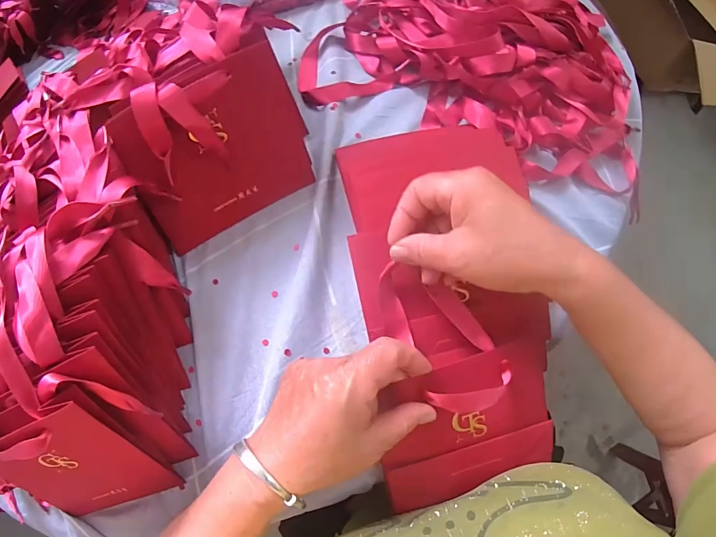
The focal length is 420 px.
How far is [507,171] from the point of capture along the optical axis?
0.32 meters

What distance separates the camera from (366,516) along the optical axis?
37.8 centimetres

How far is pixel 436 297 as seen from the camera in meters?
0.28

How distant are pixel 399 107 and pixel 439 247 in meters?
0.22

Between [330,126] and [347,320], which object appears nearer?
[347,320]

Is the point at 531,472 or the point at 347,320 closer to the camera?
the point at 531,472

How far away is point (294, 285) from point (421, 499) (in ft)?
0.64

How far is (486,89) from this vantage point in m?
0.39

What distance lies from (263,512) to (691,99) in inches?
104.04

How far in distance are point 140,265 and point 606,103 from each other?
47.2 cm

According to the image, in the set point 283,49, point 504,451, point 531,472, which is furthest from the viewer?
point 283,49

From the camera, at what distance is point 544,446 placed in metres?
0.29

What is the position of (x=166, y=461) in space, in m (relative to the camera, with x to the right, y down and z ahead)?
(-0.150, 0.138, 0.266)

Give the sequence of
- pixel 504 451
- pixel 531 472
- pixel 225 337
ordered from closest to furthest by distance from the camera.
pixel 531 472, pixel 504 451, pixel 225 337

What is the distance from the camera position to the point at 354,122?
39.5 centimetres

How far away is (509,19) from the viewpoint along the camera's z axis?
0.38 meters

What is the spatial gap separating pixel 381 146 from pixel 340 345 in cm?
17.9

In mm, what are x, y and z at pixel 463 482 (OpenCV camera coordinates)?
(77, 162, 280)

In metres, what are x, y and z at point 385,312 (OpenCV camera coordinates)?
(0.019, 0.030, 0.285)

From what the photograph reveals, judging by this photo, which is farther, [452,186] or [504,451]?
[504,451]

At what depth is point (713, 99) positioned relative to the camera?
2.408ft

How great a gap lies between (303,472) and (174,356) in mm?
150

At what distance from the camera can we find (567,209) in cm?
36.7
